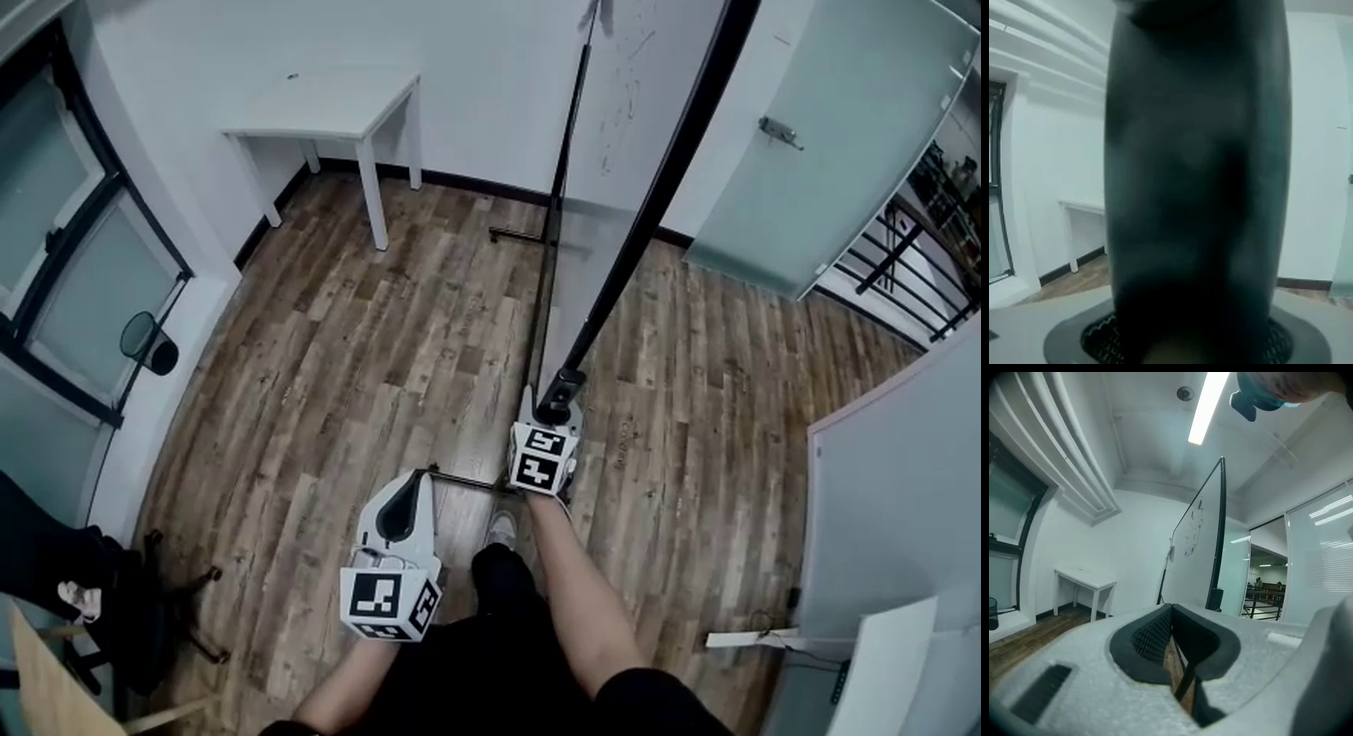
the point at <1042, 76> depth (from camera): 4.7 ft
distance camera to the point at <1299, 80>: 4.1 ft
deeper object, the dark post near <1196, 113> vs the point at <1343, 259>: the point at <1343, 259>
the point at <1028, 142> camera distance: 4.6 ft
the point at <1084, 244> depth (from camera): 6.6 ft
